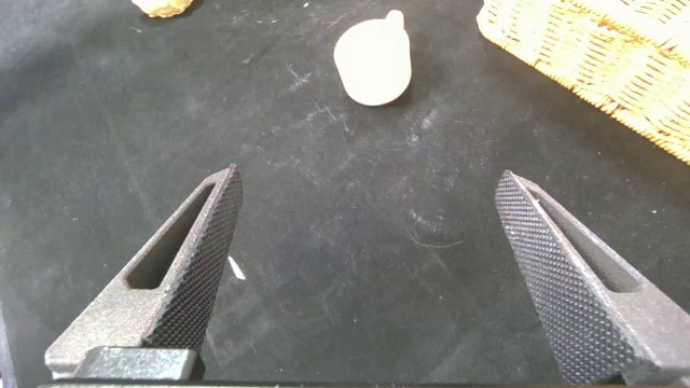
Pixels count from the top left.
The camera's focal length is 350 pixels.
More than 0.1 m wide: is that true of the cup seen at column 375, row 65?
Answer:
no
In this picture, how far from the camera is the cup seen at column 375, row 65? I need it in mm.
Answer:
251 mm
